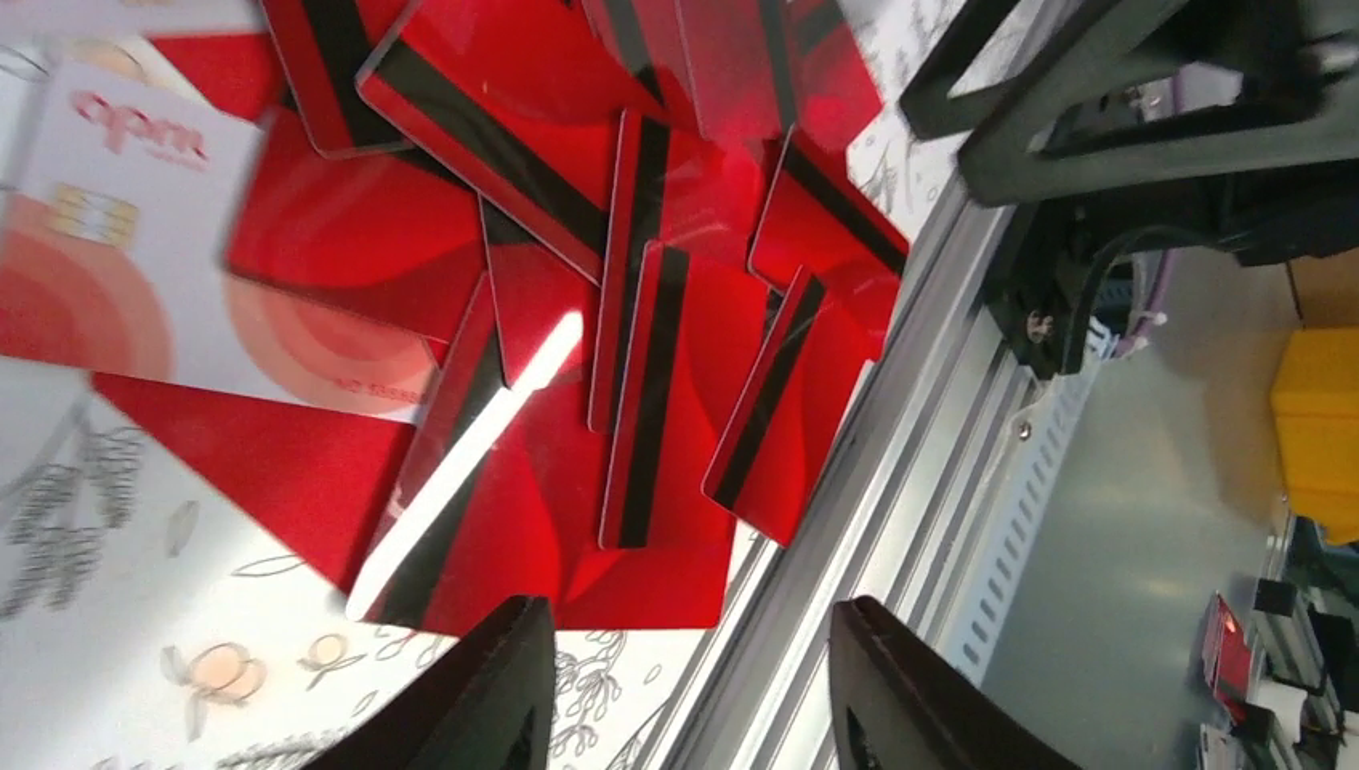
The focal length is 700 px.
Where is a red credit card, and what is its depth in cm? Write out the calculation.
Position in the image: (701, 300)
Endpoints: (654, 544), (709, 262)
Size in the image = √((709 - 654)² + (544 - 262)²) = 287 px
Real size ≈ 8.5 cm
Depth = focal length · real size / size in the image = 700 · 8.5 / 287 = 20.7 cm
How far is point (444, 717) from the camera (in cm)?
6.1
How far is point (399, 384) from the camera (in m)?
0.158
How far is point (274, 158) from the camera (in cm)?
14.1
